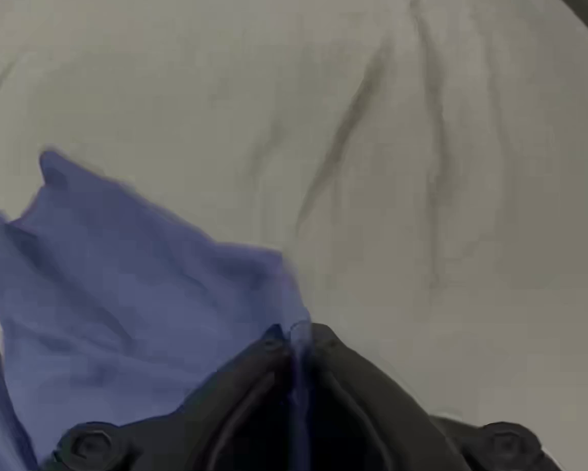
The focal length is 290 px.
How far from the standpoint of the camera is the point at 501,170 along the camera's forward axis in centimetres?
15.0

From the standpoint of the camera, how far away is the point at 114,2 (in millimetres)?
237

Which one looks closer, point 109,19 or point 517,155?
point 517,155

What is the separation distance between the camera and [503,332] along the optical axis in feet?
0.40

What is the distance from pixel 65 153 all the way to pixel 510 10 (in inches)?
20.23

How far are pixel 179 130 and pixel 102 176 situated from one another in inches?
2.65

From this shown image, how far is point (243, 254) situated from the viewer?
0.462 ft

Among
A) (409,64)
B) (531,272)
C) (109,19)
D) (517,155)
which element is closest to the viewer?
(531,272)

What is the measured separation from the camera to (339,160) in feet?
0.50

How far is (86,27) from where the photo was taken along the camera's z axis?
0.22m

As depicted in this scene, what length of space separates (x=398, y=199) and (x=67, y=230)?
0.761 ft

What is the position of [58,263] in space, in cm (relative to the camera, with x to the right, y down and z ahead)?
(-18.2, 2.6, 17.7)

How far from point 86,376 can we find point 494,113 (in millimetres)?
360

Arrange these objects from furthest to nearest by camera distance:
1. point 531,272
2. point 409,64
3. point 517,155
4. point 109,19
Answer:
point 109,19, point 409,64, point 517,155, point 531,272

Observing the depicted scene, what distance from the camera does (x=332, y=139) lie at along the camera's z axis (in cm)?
15.7

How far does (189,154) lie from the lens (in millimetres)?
156

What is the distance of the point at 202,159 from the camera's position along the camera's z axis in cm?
15.5

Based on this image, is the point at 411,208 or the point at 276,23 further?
the point at 276,23

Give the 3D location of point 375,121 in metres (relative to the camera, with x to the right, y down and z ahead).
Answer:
(0.049, -0.068, 0.161)

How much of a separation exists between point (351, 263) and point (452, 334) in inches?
2.47

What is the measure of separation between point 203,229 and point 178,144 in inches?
2.27

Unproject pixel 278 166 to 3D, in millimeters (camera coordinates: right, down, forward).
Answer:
(-8, -37, 153)
